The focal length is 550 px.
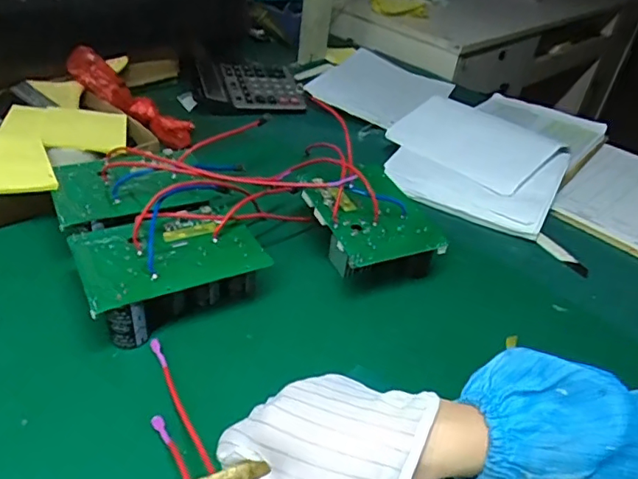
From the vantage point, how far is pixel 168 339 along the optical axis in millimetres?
483

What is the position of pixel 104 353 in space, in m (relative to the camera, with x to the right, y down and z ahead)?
(-0.193, 0.102, 0.491)

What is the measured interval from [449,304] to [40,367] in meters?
0.402

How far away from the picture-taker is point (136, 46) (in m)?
0.894

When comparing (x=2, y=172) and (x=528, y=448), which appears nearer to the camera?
(x=528, y=448)

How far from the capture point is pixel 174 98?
89.7cm

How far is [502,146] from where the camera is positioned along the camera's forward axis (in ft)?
2.427

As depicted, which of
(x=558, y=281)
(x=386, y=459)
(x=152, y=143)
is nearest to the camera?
(x=386, y=459)

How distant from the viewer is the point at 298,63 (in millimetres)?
1109

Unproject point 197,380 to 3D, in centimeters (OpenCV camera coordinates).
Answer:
(-10.7, 12.4, 47.8)

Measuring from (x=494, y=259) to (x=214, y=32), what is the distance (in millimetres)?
647

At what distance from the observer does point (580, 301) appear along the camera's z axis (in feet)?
1.984

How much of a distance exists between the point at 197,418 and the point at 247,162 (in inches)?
17.11

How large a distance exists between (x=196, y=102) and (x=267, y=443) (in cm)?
67.5

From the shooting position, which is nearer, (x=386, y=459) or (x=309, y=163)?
(x=386, y=459)

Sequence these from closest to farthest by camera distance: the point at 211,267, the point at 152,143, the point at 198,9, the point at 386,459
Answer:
the point at 386,459, the point at 211,267, the point at 152,143, the point at 198,9

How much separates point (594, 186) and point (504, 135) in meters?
0.158

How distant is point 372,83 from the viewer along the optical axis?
1126 mm

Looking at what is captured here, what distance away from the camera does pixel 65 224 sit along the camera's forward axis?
1.734ft

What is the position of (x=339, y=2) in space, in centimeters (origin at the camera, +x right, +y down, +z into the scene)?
(5.0, -56.1, 129.4)

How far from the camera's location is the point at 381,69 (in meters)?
1.116

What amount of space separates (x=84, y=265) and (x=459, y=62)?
91.2 cm

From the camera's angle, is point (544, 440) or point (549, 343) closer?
point (544, 440)
